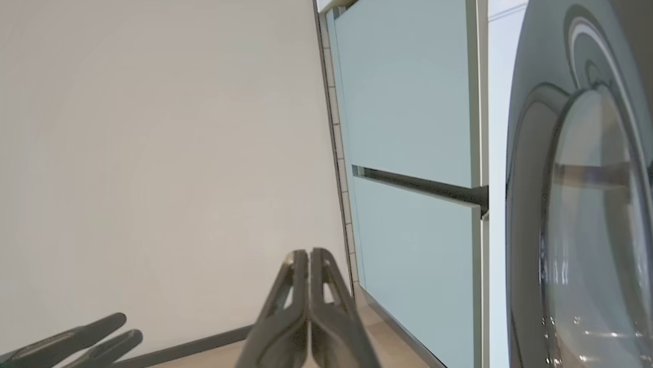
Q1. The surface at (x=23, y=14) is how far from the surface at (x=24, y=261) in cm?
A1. 61.9

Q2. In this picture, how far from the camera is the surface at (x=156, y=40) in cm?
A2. 93.4

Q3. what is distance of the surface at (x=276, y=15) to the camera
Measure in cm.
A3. 99.8

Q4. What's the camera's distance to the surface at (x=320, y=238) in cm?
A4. 111.2

